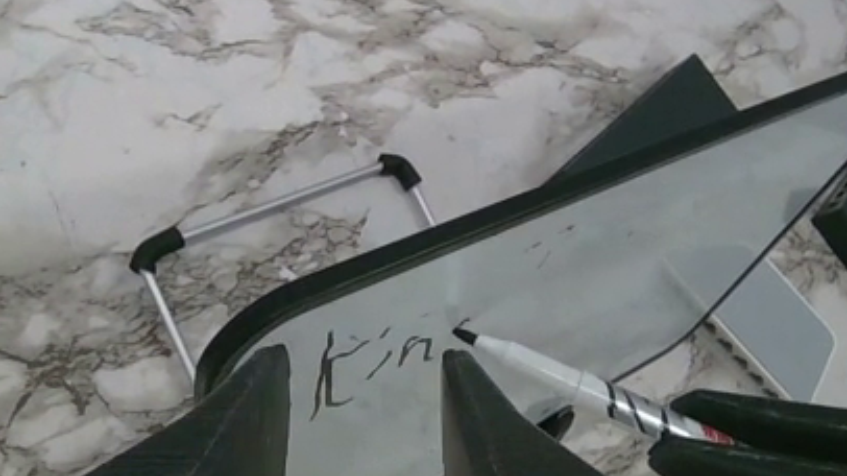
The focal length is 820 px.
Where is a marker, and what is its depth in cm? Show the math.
Location: (583, 389)
Opposite edges: (452, 330), (696, 439)
Span in pixels = sqrt((696 - 452)^2 + (439 - 330)^2) = 267 px
Physical span: about 6.9 cm
Depth = focal length * physical span / span in pixels = 820 * 6.9 / 267 = 21.2 cm
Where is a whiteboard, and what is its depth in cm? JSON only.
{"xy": [568, 270], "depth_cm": 24.2}
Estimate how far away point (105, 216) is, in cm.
35.8
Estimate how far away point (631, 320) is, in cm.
34.3
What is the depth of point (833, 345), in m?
0.52
